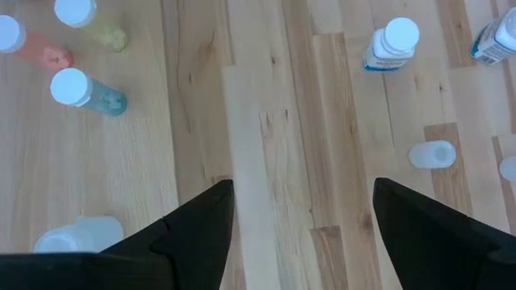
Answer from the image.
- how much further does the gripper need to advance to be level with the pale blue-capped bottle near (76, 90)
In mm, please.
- 117 millimeters
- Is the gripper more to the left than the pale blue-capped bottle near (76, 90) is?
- no
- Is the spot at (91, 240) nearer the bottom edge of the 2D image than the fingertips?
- yes
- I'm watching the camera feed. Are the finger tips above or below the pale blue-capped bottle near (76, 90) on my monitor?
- below
